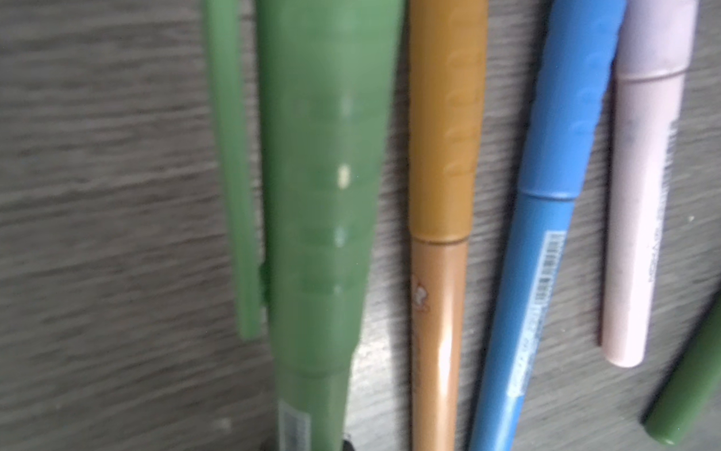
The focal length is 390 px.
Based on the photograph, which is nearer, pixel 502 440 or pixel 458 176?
pixel 458 176

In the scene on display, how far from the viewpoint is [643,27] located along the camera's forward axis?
99 millimetres

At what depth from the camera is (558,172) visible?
0.313 feet

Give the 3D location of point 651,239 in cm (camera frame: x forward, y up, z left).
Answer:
(11.7, -0.4, -7.6)

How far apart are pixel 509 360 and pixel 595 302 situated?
40 mm

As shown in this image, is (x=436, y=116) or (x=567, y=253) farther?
(x=567, y=253)

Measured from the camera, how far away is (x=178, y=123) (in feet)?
0.21

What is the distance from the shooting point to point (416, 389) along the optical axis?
0.10 m

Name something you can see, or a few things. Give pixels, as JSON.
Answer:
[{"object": "capped green pen", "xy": [325, 184]}]

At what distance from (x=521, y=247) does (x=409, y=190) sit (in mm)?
33

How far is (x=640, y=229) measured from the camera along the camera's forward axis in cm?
11.6

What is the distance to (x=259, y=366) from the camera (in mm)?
83

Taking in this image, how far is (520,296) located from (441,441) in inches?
1.62

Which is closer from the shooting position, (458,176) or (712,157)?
(458,176)

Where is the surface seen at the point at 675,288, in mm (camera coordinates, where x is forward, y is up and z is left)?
(145, -20, -101)

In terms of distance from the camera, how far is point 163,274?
0.226 feet

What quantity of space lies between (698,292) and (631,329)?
0.142 feet

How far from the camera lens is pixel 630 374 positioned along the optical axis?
14.8cm
